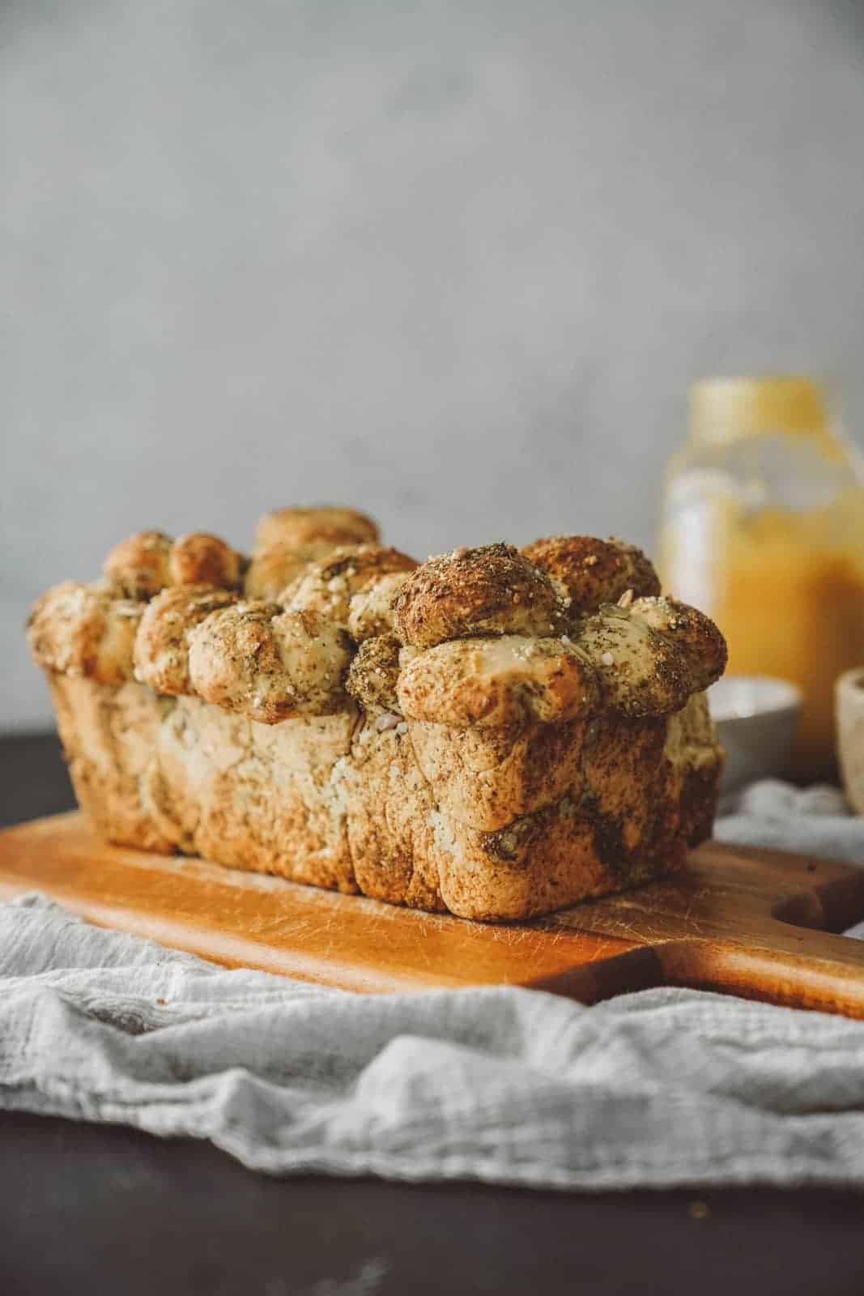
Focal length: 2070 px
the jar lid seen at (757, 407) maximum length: 6.1 centimetres
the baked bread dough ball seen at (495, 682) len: 6.0 centimetres
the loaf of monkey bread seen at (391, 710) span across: 11.2 centimetres
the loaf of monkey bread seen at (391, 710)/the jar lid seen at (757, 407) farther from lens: the jar lid
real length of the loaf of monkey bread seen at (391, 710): 22.5 centimetres
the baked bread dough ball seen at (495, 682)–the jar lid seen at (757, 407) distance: 34.1 centimetres
